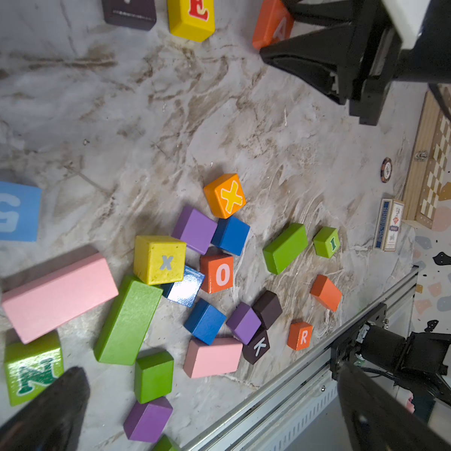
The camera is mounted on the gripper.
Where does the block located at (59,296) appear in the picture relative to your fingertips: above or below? Above
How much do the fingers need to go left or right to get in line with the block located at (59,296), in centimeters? Left: 9.7 cm
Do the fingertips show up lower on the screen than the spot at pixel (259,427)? No
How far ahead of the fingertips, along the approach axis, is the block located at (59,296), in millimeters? 64 mm
